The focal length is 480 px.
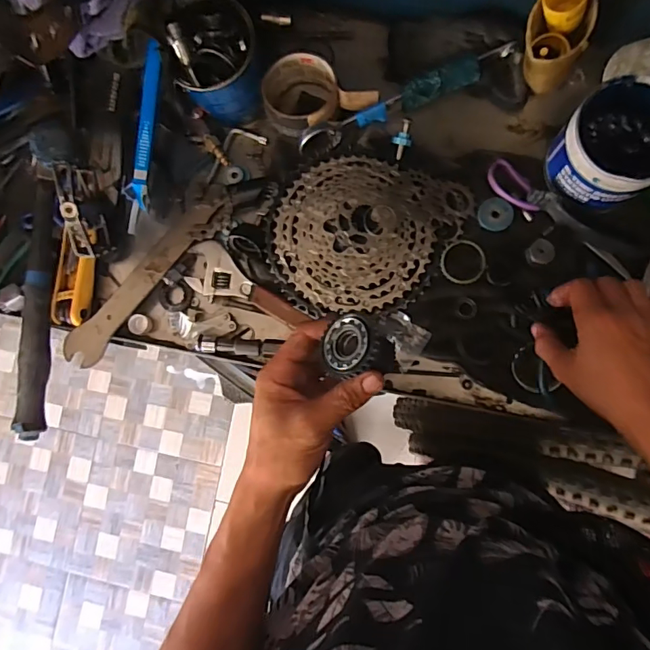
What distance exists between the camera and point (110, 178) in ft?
1.87

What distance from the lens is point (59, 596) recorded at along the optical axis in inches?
57.19

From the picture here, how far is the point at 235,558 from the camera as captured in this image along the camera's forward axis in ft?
1.18

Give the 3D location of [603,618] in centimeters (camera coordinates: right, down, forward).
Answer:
(17.2, 18.1, 29.4)

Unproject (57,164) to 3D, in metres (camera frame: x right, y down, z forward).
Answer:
(-0.265, -0.160, 0.487)

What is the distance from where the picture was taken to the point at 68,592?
145.6 centimetres

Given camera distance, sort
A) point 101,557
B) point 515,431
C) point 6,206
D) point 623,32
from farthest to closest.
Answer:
1. point 101,557
2. point 515,431
3. point 6,206
4. point 623,32

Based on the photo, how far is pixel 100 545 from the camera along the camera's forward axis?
145.8cm

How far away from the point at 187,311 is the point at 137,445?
105.6 cm

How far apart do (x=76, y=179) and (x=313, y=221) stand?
0.27 meters

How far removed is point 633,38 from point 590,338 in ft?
1.10

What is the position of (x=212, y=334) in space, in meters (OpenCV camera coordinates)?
(-0.126, 0.010, 0.546)

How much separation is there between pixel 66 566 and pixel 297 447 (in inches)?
58.04

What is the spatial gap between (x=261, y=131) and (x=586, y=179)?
36.3 centimetres

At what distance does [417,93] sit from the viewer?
0.51 metres

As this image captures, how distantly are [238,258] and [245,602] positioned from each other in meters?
0.34

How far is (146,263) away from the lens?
567 mm

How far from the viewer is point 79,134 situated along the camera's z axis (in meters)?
0.57

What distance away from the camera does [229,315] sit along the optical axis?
1.842ft

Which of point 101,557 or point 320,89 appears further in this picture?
point 101,557

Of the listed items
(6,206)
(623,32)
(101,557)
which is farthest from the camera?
(101,557)

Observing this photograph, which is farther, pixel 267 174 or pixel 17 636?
pixel 17 636

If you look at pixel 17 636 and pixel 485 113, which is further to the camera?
pixel 17 636
